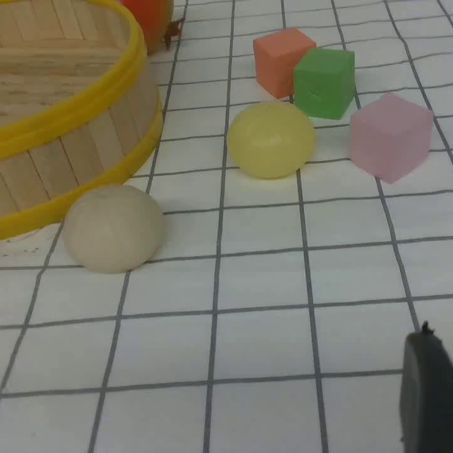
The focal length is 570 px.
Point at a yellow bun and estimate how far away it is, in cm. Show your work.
Position in the image: (270, 139)
Edges: (227, 139), (314, 139)
Apparent size = 314 - 227 = 87 px
True size ≈ 5.5 cm
Depth = focal length * true size / apparent size = 570 * 5.5 / 87 = 36.0 cm
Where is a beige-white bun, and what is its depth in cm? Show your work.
Position in the image: (112, 227)
Edges: (62, 229), (165, 229)
Apparent size = 165 - 62 = 103 px
True size ≈ 5.5 cm
Depth = focal length * true size / apparent size = 570 * 5.5 / 103 = 30.4 cm
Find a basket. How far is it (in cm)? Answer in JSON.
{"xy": [4, 169], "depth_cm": 31.8}
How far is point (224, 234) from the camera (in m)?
0.329
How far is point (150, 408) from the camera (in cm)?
25.3
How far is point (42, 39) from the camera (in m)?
0.475
